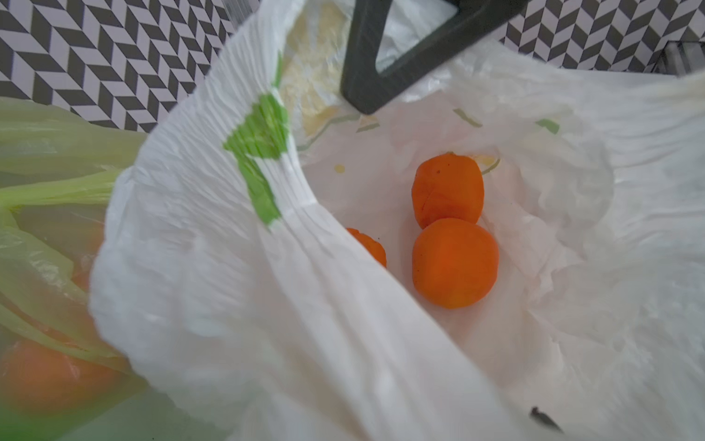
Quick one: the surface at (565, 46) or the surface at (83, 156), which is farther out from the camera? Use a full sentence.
As for the surface at (83, 156) and the surface at (565, 46), the farther away is the surface at (565, 46).
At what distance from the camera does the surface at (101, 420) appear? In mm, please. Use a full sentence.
The z-distance from the camera to the surface at (101, 420) is 285 millimeters.
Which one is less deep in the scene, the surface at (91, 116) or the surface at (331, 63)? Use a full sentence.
In the comparison between the surface at (91, 116) and the surface at (331, 63), the closer to the camera is the surface at (331, 63).
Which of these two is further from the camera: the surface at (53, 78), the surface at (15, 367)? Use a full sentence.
Between the surface at (15, 367) and the surface at (53, 78), the one that lies farther from the camera is the surface at (53, 78).
